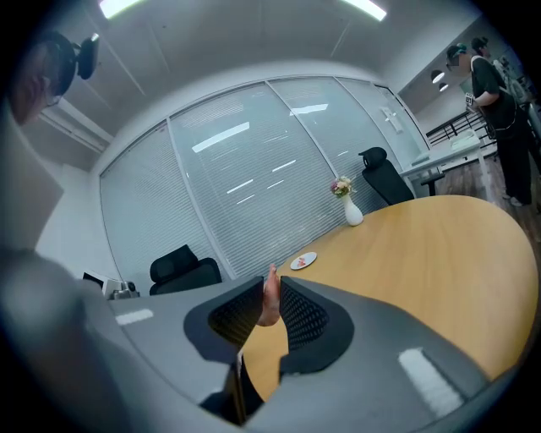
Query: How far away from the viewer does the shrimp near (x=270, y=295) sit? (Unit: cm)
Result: It's roughly 10.7 centimetres from the lens.
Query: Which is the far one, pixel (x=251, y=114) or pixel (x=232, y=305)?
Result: Pixel (x=251, y=114), by depth.
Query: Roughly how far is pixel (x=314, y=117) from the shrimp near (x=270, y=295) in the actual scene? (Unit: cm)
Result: I get 146.7 centimetres.
